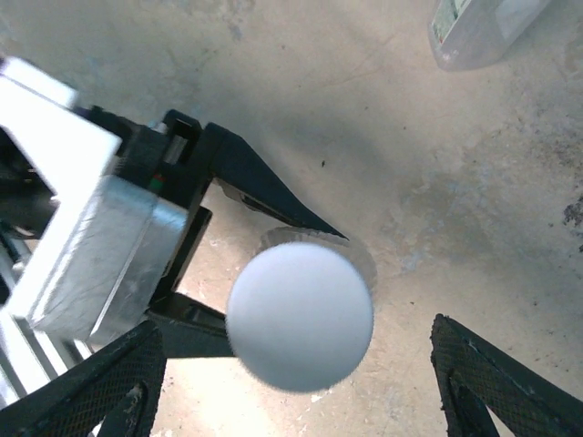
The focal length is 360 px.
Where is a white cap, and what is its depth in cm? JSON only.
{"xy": [301, 305], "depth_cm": 9.7}
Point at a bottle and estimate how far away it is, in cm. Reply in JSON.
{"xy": [472, 32], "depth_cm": 26.5}
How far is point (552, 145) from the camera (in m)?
0.298
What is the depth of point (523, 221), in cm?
29.0
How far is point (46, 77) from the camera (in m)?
0.086
